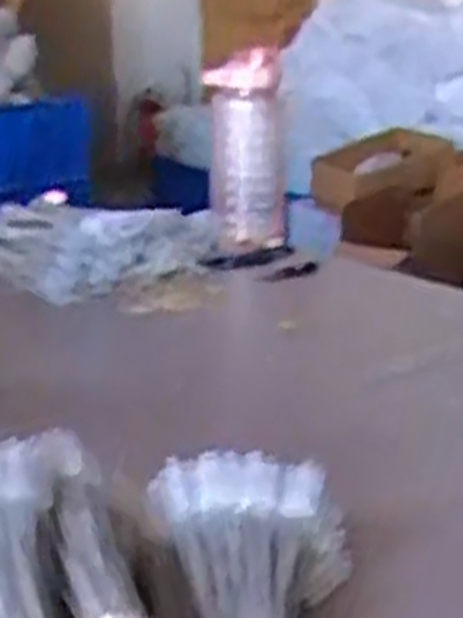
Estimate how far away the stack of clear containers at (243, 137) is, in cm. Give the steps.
Opposite edges: (241, 50), (249, 250)
Physical size ~ 29.9 cm
Size in pixels = sqrt((249 - 241)**2 + (250 - 50)**2) = 200 px
Focal length ~ 1070 px
Distance = focal length * physical size / size in pixels = 1070 * 29.9 / 200 = 160.0 cm
